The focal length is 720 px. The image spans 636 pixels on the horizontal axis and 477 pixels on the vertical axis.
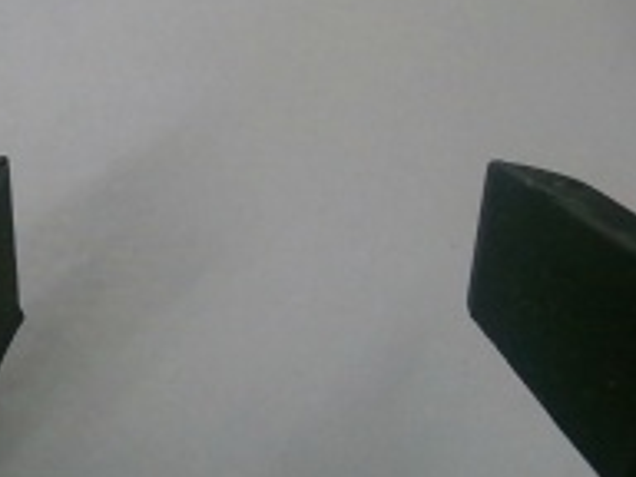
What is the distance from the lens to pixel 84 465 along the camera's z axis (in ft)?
0.419

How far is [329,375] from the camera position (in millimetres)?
162

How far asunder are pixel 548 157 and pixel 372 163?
0.064 m

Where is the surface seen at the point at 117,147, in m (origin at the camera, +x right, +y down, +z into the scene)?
(-0.045, -0.020, 0.155)

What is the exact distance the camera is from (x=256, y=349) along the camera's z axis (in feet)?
0.508

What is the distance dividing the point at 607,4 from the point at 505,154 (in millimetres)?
100

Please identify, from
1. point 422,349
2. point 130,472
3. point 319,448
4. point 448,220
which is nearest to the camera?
point 130,472

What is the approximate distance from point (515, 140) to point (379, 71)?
0.047 metres

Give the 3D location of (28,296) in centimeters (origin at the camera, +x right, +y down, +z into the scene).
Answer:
(-5.6, 1.2, 13.3)

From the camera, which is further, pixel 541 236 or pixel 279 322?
pixel 279 322

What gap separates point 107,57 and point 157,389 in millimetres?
78

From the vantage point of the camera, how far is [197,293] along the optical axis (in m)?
0.152

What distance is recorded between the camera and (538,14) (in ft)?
0.843

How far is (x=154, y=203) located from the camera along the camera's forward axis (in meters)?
0.155

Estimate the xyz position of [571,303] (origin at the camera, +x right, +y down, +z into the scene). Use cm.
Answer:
(2.9, 0.7, 9.2)

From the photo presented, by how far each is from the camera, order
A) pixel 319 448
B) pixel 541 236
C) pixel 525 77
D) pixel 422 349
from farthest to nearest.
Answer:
pixel 525 77, pixel 422 349, pixel 319 448, pixel 541 236

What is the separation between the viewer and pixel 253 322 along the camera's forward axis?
0.157 meters

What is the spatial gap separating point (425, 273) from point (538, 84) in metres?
0.089

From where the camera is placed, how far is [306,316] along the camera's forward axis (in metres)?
0.164

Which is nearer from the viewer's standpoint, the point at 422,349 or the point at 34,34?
the point at 34,34

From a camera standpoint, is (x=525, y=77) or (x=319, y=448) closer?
(x=319, y=448)

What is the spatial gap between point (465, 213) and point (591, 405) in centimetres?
11.6

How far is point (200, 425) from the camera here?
0.142m
